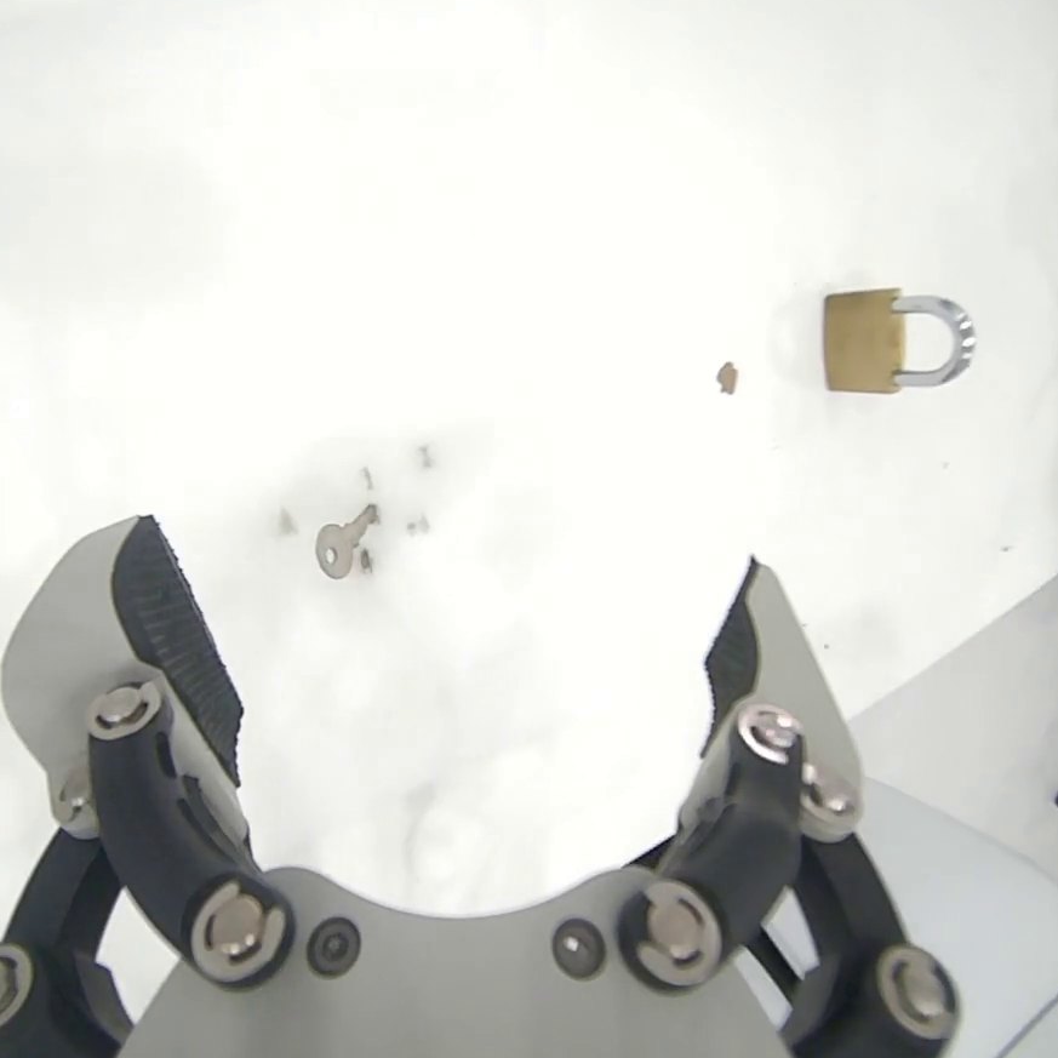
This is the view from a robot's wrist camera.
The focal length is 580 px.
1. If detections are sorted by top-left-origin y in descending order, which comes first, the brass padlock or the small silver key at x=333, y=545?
the small silver key
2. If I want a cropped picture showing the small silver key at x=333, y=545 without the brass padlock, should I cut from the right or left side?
right
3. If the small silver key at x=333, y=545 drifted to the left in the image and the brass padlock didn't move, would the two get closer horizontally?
no
